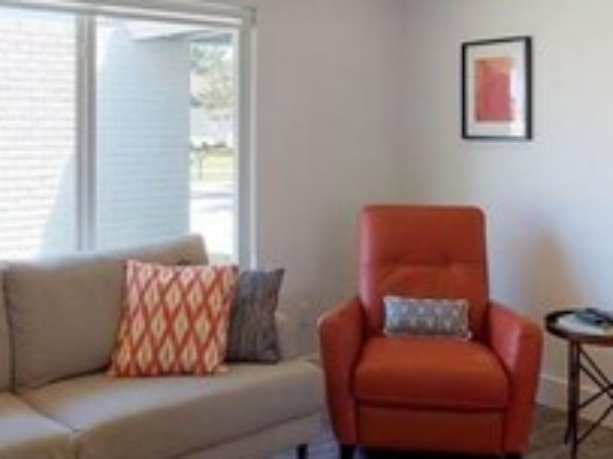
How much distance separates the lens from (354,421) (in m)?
3.41

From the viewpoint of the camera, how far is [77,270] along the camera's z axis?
3.23m

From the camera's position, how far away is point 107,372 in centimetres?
318

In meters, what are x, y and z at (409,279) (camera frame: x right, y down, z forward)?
(0.47, 0.21, 3.86)

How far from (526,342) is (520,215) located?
1115 millimetres

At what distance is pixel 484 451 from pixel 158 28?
7.76 feet

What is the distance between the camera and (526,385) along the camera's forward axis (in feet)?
10.9

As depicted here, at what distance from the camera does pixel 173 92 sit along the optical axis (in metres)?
3.96

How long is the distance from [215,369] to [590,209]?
1977 millimetres

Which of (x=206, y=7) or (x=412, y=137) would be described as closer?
(x=206, y=7)

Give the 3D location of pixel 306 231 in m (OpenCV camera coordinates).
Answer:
(0.00, -0.01, 4.41)

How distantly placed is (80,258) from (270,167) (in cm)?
123

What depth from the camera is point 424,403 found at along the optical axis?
3.34 m

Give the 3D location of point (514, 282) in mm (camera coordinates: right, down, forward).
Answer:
(1083, 250, 4337)

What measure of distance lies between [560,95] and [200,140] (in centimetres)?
181

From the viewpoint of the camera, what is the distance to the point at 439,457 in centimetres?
363

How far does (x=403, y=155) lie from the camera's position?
15.9 feet

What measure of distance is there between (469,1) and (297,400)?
2.41m

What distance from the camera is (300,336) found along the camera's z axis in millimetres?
4466
